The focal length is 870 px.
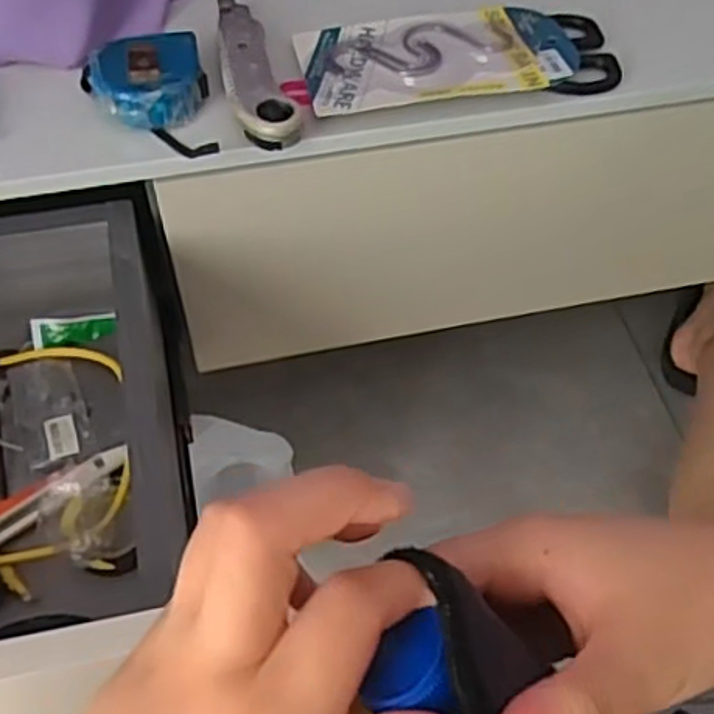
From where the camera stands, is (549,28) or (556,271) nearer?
(549,28)

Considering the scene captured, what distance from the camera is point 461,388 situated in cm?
100.2

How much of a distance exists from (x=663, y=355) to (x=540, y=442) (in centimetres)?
17.1

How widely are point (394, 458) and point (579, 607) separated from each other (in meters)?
0.729

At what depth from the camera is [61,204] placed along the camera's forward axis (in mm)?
555

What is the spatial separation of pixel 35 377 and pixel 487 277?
45.4 cm

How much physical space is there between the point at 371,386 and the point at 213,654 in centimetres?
78.5

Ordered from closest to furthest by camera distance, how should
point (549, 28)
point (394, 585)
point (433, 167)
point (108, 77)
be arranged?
point (394, 585), point (108, 77), point (549, 28), point (433, 167)

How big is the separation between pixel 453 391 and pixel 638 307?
0.243m

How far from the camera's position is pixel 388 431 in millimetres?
980

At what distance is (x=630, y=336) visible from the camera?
3.357 feet

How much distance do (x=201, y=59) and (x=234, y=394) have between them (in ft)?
1.466

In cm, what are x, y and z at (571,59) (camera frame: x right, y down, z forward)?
(14.0, -19.3, 56.3)

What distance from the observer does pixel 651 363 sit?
1.005 m

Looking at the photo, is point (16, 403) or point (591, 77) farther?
point (16, 403)

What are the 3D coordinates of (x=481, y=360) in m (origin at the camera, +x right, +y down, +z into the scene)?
(0.145, 0.004, 1.012)

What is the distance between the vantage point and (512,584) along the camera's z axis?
0.836 feet

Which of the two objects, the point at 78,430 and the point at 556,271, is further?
the point at 556,271

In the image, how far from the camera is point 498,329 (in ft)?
3.362

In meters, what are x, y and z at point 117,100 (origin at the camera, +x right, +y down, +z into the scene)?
(-0.144, -0.155, 0.522)

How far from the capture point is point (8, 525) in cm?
58.8

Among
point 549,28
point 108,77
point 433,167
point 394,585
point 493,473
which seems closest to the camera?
point 394,585

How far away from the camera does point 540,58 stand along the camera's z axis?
56.9 cm
